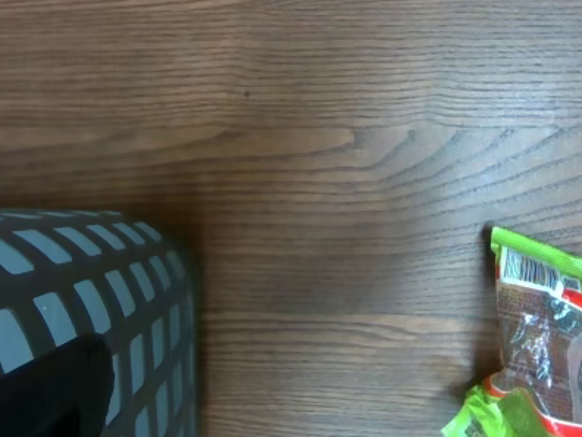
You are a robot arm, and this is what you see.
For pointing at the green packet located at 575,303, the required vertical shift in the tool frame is down.
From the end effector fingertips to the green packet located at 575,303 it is 22.0 cm.
